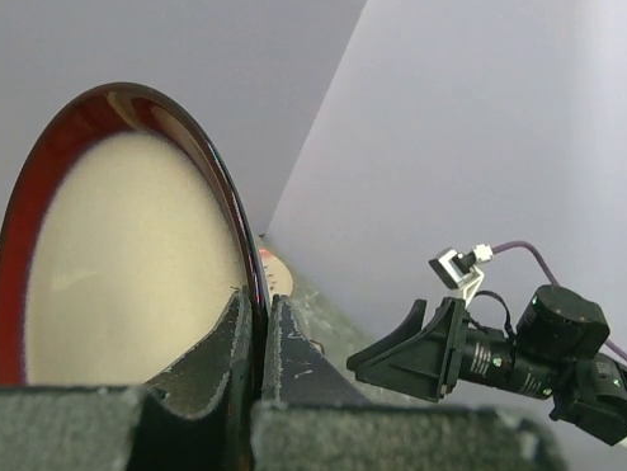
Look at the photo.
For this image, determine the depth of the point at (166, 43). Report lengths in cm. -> 71.2 cm.
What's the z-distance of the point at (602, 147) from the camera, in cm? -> 78.0 cm.
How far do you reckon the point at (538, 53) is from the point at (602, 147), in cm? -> 17.8 cm.
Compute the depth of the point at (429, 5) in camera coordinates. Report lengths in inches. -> 35.4 in.
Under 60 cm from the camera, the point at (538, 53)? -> No.
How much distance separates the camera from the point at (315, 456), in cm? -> 3.1 cm.
